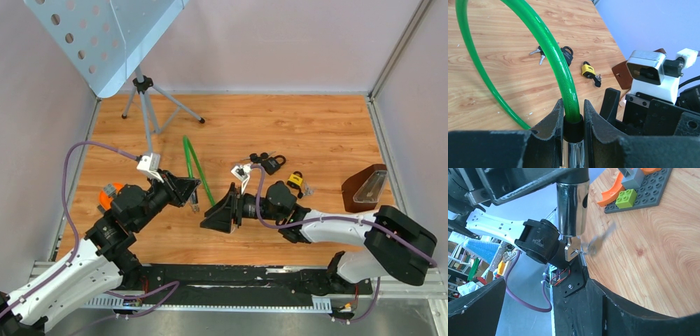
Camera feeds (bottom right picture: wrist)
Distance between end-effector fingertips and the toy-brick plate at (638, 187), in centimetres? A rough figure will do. 34 centimetres
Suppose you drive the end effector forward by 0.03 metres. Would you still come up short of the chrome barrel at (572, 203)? nope
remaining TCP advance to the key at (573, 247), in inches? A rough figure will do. 9 inches
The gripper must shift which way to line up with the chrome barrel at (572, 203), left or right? right
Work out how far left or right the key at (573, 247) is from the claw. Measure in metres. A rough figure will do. 0.06 metres to the right
